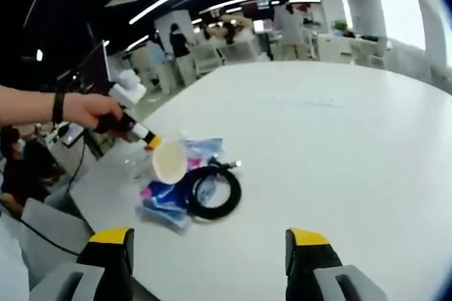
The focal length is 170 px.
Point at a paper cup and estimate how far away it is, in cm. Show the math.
Location: (167, 160)
Endpoints: (165, 182), (169, 140)
Span in pixels = √((169 − 165)² + (182 − 140)²) = 42 px
Actual span ≈ 7.3 cm
Depth = focal length × actual span ÷ span in pixels = 170 × 7.3 ÷ 42 = 29.5 cm
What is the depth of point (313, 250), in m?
0.07
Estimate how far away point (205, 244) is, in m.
0.23
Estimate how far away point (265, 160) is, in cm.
32.6
